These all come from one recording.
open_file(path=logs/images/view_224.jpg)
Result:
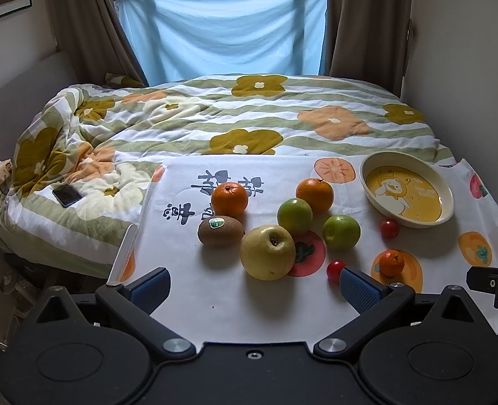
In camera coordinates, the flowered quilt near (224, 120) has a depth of one thousand forty-seven millimetres.
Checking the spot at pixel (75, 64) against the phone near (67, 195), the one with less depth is the phone near (67, 195).
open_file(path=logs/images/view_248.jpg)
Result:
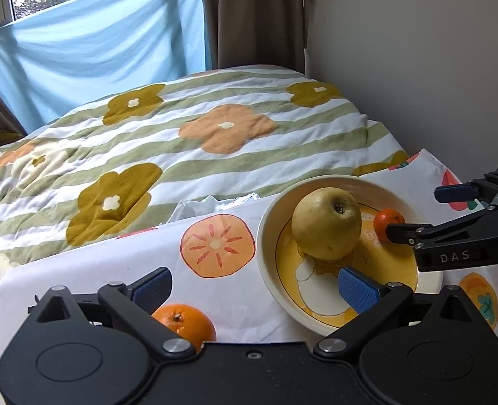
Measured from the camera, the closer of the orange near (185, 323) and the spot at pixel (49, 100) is the orange near (185, 323).
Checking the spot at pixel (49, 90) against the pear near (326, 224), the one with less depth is the pear near (326, 224).
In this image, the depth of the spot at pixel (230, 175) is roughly six hundred forty-four millimetres.
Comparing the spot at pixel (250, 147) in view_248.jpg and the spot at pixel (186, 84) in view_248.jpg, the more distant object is the spot at pixel (186, 84) in view_248.jpg.
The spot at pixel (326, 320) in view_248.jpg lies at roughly two hundred eighteen millimetres from the camera.
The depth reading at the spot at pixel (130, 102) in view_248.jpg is nine hundred fifty-nine millimetres.
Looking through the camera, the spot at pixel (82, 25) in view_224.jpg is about one thousand one hundred fifty millimetres away.
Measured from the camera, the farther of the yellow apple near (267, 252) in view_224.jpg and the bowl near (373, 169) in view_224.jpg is the bowl.
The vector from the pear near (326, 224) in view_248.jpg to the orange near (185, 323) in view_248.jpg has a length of one hundred forty-seven millimetres.
